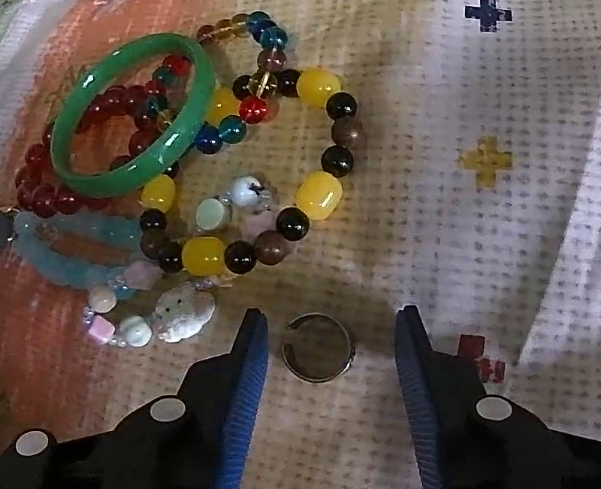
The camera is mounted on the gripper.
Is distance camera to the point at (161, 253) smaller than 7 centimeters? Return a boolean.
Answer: false
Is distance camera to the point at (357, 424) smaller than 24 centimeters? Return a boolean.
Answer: true
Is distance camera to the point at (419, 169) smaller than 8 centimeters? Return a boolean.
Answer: false
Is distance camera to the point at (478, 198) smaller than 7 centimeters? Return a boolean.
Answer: false
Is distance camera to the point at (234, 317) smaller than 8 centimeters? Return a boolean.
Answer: false
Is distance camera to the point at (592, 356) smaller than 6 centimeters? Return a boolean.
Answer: false
